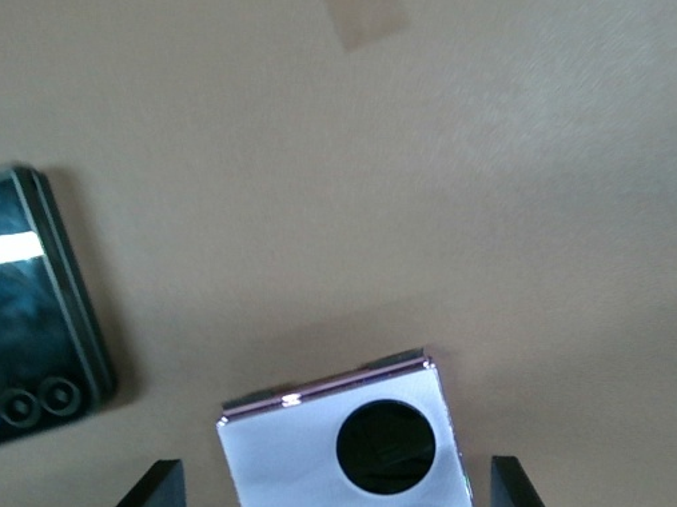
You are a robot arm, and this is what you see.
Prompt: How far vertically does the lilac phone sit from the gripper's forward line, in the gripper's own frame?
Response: Down: 5 millimeters

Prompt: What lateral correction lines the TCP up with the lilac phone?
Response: Right: 5 millimeters

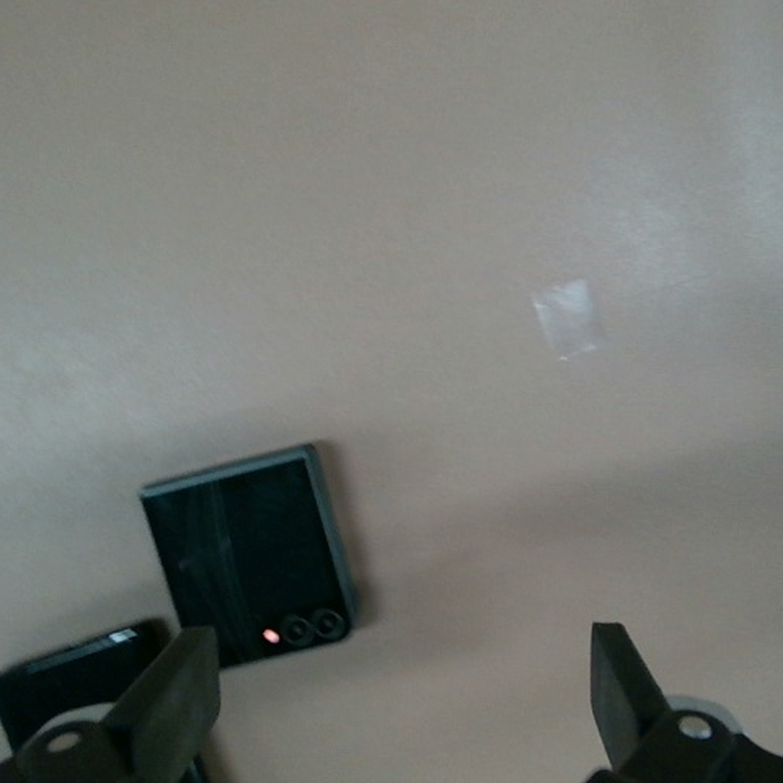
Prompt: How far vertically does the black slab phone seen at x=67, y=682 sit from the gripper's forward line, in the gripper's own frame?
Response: Down: 67 millimeters

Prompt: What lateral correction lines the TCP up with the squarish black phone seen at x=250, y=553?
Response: Left: 71 millimeters

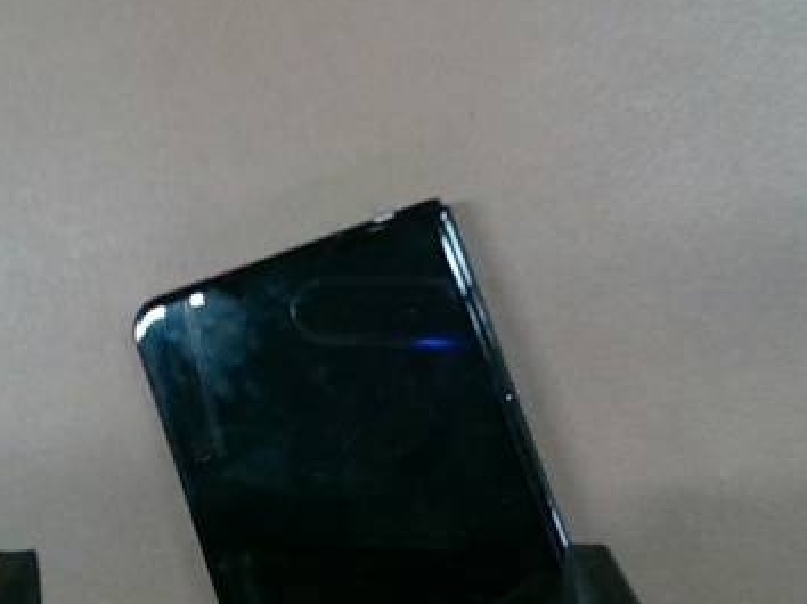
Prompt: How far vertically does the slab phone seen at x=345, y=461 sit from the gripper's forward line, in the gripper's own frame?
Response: Up: 14 millimeters

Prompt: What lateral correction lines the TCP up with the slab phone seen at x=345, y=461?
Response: Right: 7 millimeters

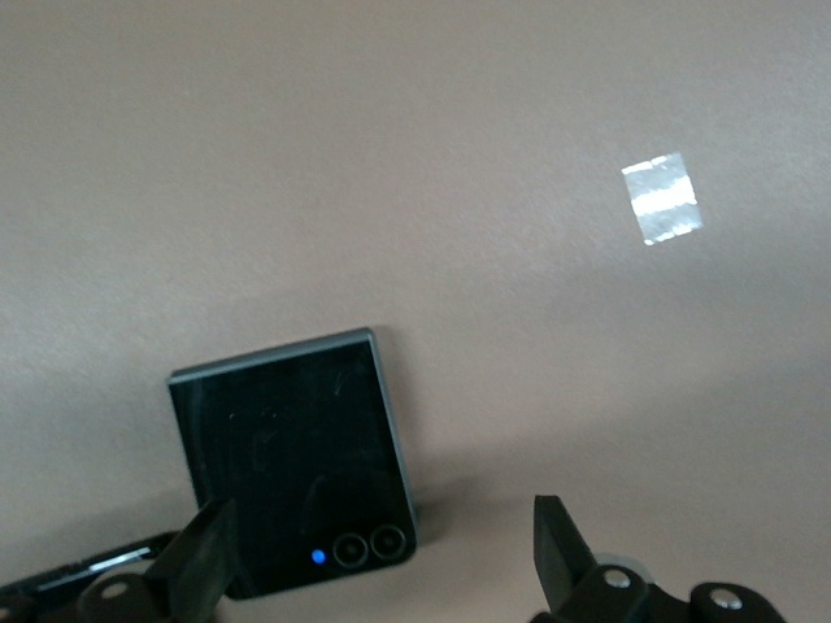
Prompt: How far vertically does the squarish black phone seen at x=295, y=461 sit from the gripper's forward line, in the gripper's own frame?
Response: Up: 11 millimeters

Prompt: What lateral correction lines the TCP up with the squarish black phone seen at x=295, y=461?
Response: Left: 33 millimeters

